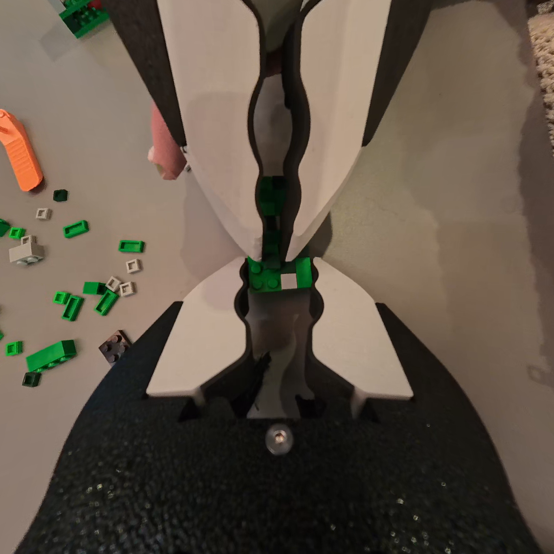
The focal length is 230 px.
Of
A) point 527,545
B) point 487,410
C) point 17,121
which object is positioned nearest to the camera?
point 527,545

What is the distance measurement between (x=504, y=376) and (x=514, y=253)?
71 millimetres

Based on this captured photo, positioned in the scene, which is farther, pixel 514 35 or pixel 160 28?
pixel 514 35

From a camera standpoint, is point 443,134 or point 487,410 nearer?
point 487,410

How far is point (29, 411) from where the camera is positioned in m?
0.145

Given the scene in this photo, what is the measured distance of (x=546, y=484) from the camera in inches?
4.54

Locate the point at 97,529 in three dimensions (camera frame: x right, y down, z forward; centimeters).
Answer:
(-3.0, 4.2, 3.8)

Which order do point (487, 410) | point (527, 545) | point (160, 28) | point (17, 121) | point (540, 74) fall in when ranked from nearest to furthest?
point (527, 545) → point (160, 28) → point (487, 410) → point (540, 74) → point (17, 121)

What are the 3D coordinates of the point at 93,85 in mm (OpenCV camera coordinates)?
(-151, -157, 190)

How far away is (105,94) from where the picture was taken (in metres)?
0.188

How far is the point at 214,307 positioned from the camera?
0.298ft

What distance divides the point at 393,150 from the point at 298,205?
10.9 cm

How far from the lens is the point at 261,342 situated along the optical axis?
141mm

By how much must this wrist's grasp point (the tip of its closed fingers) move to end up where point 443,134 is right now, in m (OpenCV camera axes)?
(0.111, -0.087, 0.012)

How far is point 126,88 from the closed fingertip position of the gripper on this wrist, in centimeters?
19.2

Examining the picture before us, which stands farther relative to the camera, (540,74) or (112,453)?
(540,74)

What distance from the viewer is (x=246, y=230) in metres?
0.095

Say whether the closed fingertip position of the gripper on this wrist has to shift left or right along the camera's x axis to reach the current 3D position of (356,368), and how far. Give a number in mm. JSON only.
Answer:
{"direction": "right", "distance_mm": 22}

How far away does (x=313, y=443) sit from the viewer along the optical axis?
0.049 m

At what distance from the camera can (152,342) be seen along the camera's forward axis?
0.249ft

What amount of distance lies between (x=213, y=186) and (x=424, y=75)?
187 millimetres

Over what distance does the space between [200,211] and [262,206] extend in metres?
0.059

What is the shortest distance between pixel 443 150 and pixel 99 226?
9.49 inches

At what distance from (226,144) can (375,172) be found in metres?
0.116

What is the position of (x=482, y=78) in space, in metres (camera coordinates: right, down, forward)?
(0.142, -0.137, 0.160)

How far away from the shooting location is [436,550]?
3.7cm

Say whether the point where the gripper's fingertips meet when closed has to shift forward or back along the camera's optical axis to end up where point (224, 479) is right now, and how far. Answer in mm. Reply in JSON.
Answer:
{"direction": "back", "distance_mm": 100}
